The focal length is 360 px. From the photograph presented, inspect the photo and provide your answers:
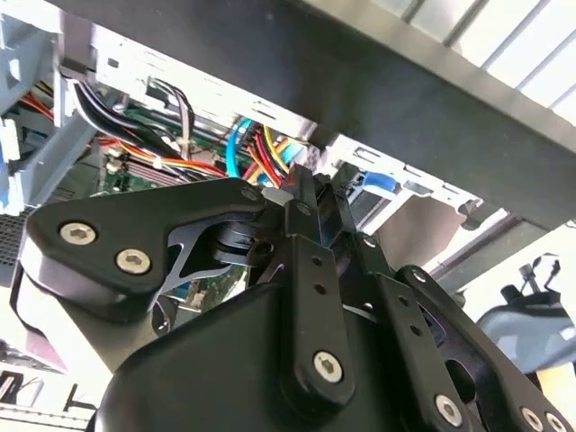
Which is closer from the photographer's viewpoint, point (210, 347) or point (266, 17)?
point (210, 347)

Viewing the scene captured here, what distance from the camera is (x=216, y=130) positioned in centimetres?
34.4

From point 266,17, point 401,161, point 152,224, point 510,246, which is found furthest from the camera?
point 510,246

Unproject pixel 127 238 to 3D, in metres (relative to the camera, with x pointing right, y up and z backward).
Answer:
(-0.035, -0.005, -0.077)

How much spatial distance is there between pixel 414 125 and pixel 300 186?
5.0 centimetres

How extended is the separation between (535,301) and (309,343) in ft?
4.839

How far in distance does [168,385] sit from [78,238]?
36 millimetres

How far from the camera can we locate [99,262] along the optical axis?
0.069 m

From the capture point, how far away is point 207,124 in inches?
13.41

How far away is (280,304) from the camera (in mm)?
81

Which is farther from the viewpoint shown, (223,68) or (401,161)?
(401,161)

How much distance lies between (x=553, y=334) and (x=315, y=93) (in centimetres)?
139.1

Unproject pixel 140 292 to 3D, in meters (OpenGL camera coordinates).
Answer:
(-0.028, -0.015, -0.069)

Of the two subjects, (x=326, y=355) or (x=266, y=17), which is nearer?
(x=326, y=355)

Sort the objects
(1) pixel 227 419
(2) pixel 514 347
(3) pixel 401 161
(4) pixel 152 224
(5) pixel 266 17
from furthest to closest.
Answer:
(2) pixel 514 347, (3) pixel 401 161, (5) pixel 266 17, (4) pixel 152 224, (1) pixel 227 419

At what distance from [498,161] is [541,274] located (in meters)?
1.597

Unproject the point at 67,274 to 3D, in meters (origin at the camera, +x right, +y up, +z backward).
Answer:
(-0.041, -0.011, -0.067)

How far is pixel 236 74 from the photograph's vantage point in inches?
4.94

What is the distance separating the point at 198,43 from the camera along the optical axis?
11.9cm

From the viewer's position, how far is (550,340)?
1169mm

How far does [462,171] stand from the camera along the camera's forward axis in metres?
0.151

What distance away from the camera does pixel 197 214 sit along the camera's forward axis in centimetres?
9.6
